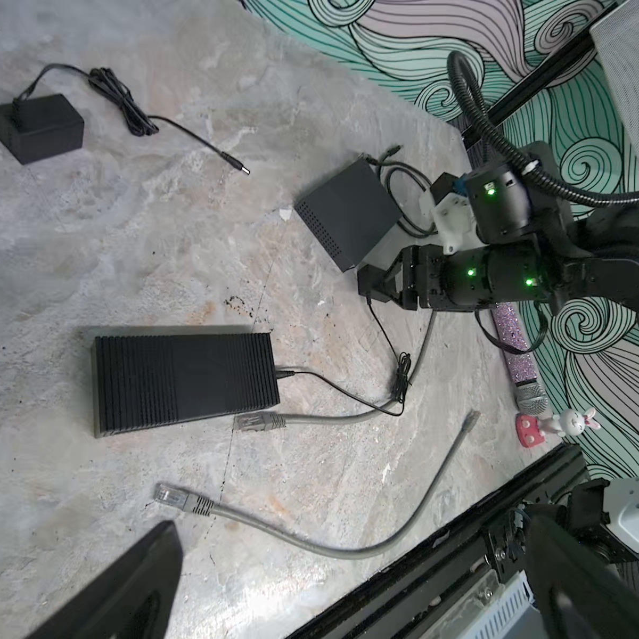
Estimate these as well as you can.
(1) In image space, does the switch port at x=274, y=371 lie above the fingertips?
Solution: yes
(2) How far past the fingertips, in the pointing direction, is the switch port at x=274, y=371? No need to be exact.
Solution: around 23 centimeters
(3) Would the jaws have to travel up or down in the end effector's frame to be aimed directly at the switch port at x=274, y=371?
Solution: down
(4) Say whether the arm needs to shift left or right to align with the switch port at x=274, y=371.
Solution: left
